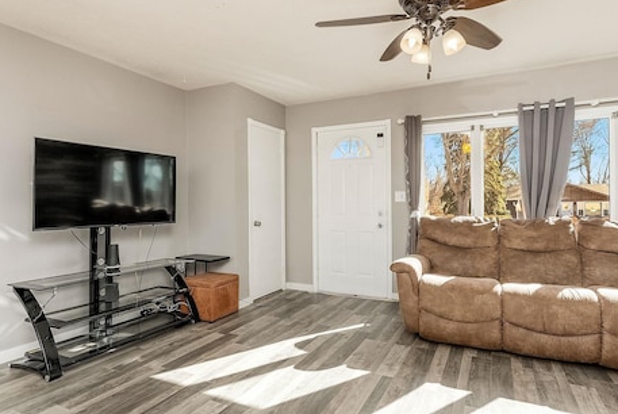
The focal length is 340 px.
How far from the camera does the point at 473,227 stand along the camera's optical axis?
3360mm

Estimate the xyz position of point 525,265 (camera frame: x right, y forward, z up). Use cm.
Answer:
(204, 308, -55)

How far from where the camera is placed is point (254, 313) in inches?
155

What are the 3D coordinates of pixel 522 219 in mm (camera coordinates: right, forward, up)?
(2155, 3286, -129)

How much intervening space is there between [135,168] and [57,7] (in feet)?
4.48

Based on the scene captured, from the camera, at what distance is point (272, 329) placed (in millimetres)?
3415

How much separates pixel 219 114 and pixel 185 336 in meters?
2.46

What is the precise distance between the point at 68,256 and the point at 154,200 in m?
0.85

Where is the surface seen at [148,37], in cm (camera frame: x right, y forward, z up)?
(-135, 304, 145)

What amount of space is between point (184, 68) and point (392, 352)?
3.43 metres

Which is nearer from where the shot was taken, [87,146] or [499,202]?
[87,146]

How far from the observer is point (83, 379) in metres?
2.59

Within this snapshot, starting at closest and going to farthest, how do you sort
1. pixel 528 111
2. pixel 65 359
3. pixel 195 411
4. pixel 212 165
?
pixel 195 411, pixel 65 359, pixel 528 111, pixel 212 165

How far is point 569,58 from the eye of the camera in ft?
10.6

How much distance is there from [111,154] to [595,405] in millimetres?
4058

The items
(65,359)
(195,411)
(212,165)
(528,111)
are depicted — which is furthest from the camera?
(212,165)

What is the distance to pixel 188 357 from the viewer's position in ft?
9.43

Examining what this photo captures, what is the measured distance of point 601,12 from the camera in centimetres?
241

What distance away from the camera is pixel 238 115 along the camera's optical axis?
4.16m

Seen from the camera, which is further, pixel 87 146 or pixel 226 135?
pixel 226 135

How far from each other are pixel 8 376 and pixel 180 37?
287cm

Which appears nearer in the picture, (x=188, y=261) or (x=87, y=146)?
(x=87, y=146)

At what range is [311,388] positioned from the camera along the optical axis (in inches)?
91.2
